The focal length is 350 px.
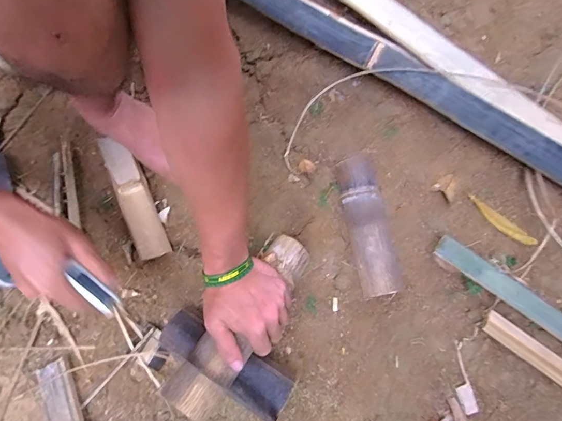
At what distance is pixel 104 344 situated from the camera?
0.502 meters

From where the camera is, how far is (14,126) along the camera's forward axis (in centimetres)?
59.6

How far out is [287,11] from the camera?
59.1 centimetres

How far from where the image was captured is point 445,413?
0.463m

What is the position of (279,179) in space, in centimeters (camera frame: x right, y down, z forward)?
(-0.2, -4.8, 56.0)

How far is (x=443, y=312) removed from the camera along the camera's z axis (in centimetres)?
50.4

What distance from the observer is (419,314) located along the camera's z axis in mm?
503

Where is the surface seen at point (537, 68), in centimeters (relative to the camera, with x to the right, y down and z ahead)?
(41.8, -23.1, 58.0)

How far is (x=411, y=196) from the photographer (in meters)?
0.549

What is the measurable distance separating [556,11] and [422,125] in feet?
1.008

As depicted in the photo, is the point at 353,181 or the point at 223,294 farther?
the point at 353,181

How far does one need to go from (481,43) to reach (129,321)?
2.366 feet

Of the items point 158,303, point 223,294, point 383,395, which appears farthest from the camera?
point 158,303

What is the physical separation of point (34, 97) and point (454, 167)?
70.4cm

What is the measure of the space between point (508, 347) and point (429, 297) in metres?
0.114

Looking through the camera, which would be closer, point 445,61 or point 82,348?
point 82,348

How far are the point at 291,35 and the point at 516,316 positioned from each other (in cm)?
56.2

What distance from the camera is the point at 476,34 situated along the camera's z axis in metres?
0.615

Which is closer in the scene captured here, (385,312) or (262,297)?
(262,297)

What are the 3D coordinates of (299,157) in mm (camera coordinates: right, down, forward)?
(30, -85, 574)

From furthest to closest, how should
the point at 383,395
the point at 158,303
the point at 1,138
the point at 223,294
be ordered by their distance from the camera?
1. the point at 1,138
2. the point at 158,303
3. the point at 383,395
4. the point at 223,294

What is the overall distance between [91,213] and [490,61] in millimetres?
694

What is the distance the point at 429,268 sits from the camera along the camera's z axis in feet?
1.725
